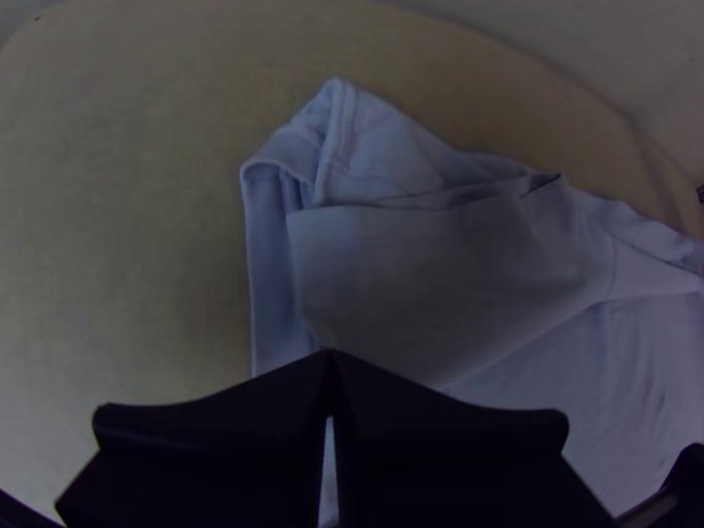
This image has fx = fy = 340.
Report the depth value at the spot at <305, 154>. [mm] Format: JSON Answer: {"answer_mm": 154}
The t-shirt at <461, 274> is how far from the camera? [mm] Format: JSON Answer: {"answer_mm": 161}
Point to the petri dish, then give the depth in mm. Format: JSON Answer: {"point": null, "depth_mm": null}
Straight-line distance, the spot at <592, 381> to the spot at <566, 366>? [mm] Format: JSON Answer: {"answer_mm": 35}
